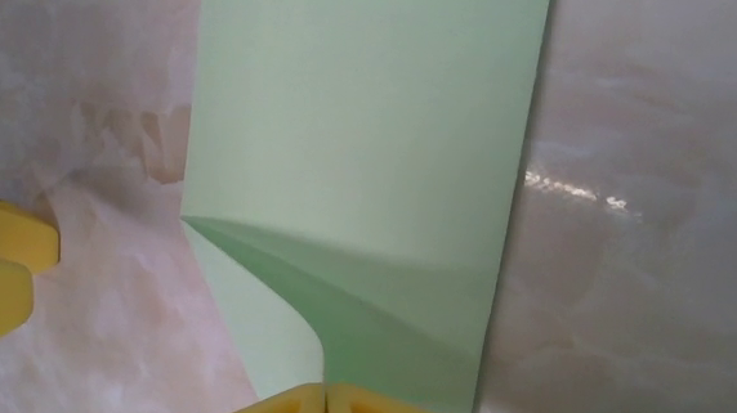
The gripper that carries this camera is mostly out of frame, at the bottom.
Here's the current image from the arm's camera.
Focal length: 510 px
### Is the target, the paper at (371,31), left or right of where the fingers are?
right

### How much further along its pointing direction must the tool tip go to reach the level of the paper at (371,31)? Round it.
2 in

